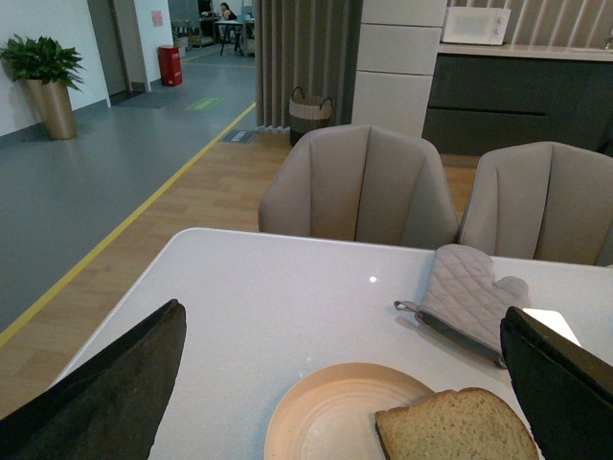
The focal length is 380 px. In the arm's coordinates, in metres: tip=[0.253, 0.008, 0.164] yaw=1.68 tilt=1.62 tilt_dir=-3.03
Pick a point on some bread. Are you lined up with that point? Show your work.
Bread: at (466, 424)
Going straight down, the gripper lands: below the picture
Error right in the picture ≈ 0.175 m
Error up in the picture ≈ 0.188 m
Picture right, in the arm's axes = (cos(yaw), sin(yaw)) = (cos(1.68), sin(1.68)) = (-0.109, 0.994)
Picture up, in the arm's axes = (-sin(yaw), cos(yaw)) = (-0.994, -0.109)
Move = error right × picture right + error up × picture up = 0.175 × (-0.109, 0.994) + 0.188 × (-0.994, -0.109) = (-0.206, 0.153) m
New position = tip + move = (0.253, 0.008) + (-0.206, 0.153) = (0.047, 0.161) m
Distance to move = √((-0.206)² + 0.153²) = 0.257 m
Lined up (within 0.02 m)? 0.257 ≥ 0.02, so no
